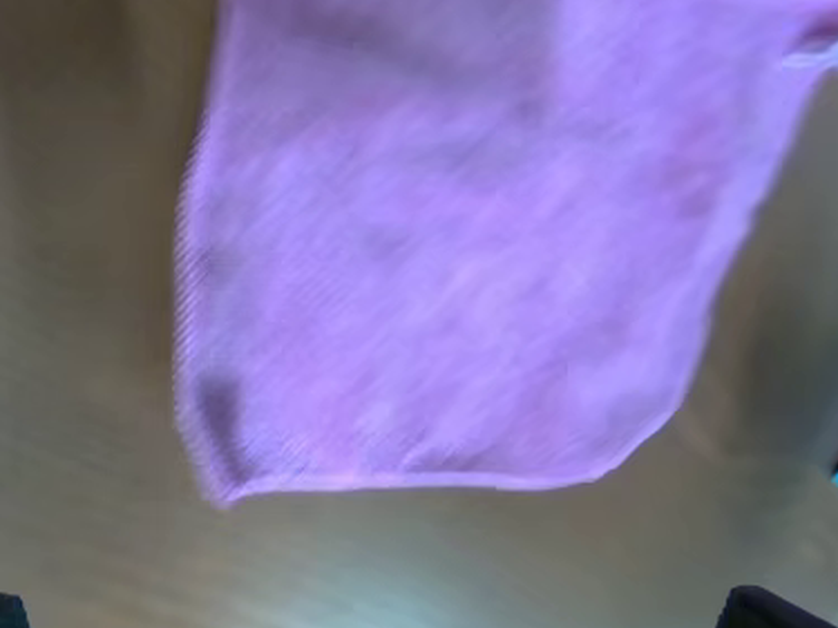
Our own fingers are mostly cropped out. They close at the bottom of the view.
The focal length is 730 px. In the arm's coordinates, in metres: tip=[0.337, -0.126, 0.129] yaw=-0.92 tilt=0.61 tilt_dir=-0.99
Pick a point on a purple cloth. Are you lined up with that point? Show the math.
Purple cloth: pixel (499, 130)
Spot straight below the gripper: (63, 291)
Offset right in the picture: about 0.153 m
Offset up in the picture: about 0.028 m
Picture right, in the arm's axes = (cos(yaw), sin(yaw)) = (cos(-0.92), sin(-0.92)) = (0.606, -0.796)
Picture up, in the arm's axes = (-sin(yaw), cos(yaw)) = (0.796, 0.606)
Move = offset right * picture right + offset up * picture up = 0.153 * (0.606, -0.796) + 0.028 * (0.796, 0.606) = (0.115, -0.105) m
Goal = tip + move = (0.337, -0.126) + (0.115, -0.105) = (0.452, -0.231) m
Distance to move = sqrt(0.115^2 + (-0.105)^2) = 0.156 m
Lined up (within 0.02 m)? 0.156 >= 0.02, so no
